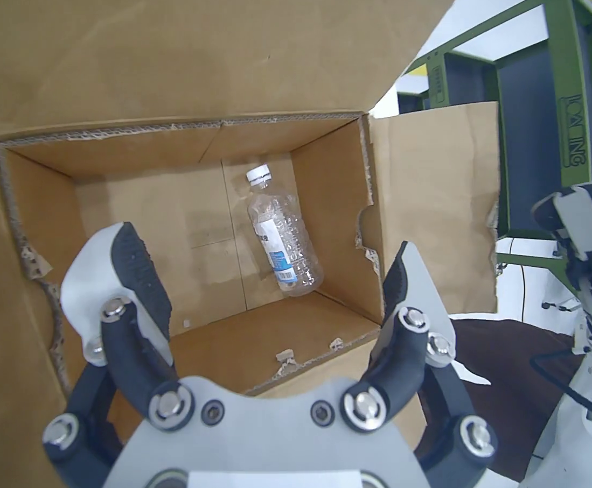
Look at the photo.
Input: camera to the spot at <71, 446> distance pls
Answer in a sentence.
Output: From the viewpoint of this photo, the spot at <71, 446> is 64 millimeters away.
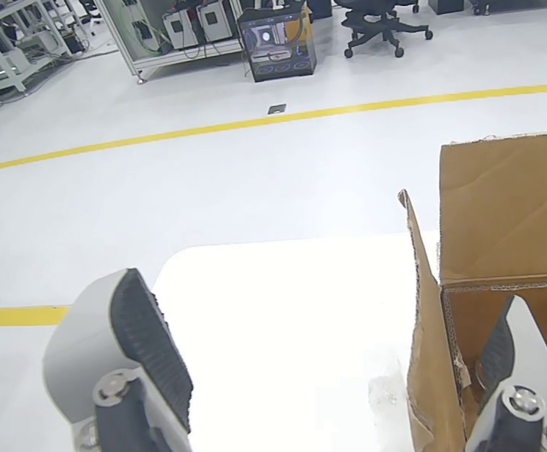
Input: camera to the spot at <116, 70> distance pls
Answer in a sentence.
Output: From the viewpoint of this photo, the spot at <116, 70> is 3858 millimeters away.
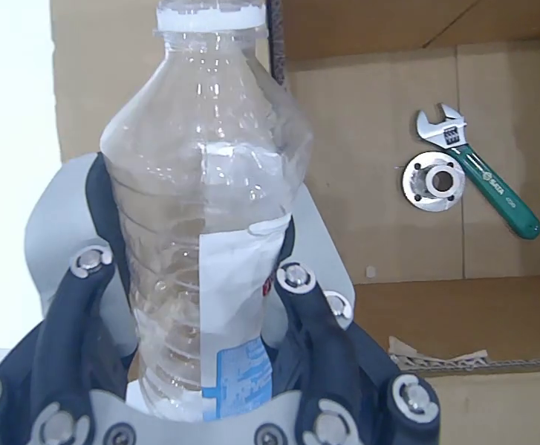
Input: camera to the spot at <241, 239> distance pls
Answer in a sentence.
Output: From the viewpoint of this photo, the spot at <241, 239> is 99 millimeters away.
